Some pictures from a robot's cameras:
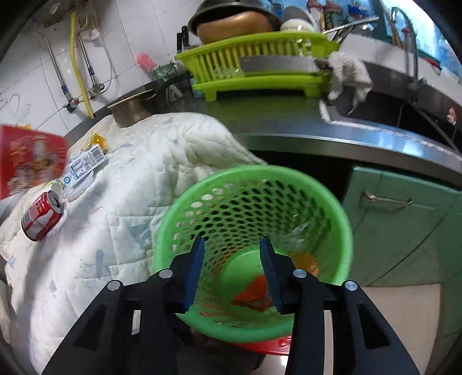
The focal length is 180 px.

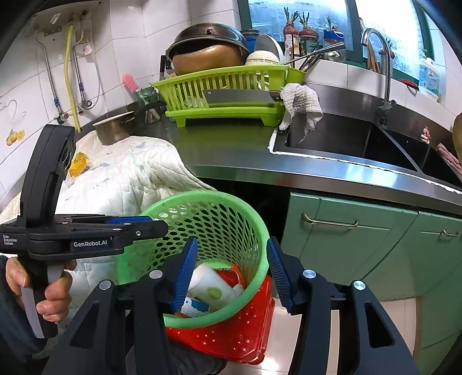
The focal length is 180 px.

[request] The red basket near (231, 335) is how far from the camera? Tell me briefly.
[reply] Approximately 344 mm.
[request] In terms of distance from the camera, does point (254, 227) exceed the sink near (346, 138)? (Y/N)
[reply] N
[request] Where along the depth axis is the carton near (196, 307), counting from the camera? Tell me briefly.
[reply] 303 mm or so.
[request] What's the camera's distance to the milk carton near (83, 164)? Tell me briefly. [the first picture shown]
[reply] I'd estimate 264 mm.
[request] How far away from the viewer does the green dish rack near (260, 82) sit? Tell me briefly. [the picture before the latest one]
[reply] Approximately 378 mm.
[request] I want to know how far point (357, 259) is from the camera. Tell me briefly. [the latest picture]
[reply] Estimated at 383 mm.
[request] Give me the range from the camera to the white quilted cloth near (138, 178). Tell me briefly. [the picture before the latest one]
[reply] About 252 mm.
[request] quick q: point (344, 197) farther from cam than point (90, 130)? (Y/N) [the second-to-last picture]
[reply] N
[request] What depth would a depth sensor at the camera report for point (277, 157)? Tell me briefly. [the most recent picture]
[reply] 336 mm from the camera.
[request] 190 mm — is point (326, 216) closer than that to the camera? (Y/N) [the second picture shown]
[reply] N
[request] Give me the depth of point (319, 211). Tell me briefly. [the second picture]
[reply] 325 mm, roughly.
